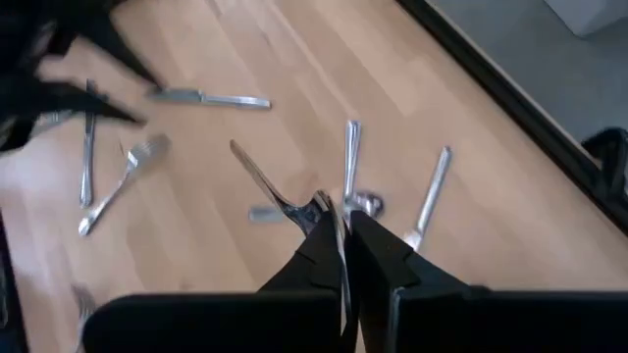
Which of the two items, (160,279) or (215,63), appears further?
(215,63)

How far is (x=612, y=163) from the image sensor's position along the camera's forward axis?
0.325 metres

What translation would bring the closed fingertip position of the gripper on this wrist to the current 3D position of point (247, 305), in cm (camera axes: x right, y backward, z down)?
(-1.7, 7.5, -0.4)

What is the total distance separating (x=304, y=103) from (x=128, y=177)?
11.50 inches

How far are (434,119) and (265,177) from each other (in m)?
0.236

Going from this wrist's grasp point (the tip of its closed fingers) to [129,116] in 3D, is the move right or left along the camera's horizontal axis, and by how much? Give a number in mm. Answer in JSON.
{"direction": "left", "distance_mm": 144}

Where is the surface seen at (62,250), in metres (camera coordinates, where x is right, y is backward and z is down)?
(-0.374, -0.472, 0.115)

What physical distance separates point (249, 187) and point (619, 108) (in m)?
1.425

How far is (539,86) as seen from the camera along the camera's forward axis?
48.69 inches

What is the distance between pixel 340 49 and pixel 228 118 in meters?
0.195

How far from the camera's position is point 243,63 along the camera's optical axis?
1.635 feet

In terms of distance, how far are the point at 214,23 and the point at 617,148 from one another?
0.571 m

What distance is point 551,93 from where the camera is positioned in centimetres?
121.9

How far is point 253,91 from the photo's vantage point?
48.0cm

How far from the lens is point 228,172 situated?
45.2 cm

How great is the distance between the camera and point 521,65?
1.273 meters

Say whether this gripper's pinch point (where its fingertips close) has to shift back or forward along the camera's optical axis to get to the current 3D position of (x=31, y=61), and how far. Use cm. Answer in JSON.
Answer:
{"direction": "forward", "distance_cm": 9.9}

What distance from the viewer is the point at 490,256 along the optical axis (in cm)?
35.4

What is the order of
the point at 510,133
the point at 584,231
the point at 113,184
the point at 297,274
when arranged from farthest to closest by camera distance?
the point at 113,184
the point at 510,133
the point at 584,231
the point at 297,274

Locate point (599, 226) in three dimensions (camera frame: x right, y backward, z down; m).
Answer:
(0.308, -0.340, 0.056)

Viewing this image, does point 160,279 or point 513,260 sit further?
point 160,279

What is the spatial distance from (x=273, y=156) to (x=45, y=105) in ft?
0.869

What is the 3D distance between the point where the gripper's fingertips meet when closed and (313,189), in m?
0.309

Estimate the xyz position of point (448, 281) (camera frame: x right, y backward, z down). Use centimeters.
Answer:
(2.6, -6.2, 2.1)

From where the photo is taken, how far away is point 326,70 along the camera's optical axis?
0.464 m

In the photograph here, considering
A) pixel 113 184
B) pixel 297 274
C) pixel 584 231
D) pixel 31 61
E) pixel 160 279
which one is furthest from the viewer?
pixel 113 184

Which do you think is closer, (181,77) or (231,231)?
(231,231)
